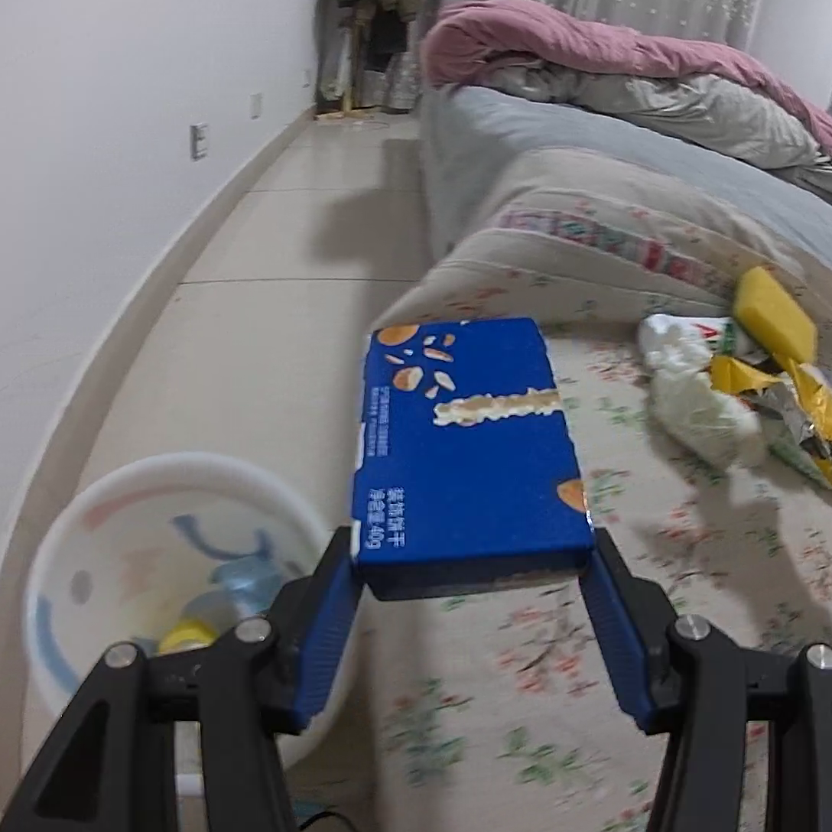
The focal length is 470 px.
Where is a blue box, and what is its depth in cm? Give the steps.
Position in the image: (466, 481)
Opposite edges: (355, 467), (571, 443)
Size in pixels = √((571 − 355)² + (467 − 443)²) = 217 px
True size ≈ 5.5 cm
Depth = focal length × true size / size in pixels = 470 × 5.5 / 217 = 11.9 cm
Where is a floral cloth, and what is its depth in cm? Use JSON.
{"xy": [517, 781], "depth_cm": 14.6}
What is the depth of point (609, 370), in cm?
33.0
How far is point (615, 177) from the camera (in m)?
0.32
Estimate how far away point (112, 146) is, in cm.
49.9
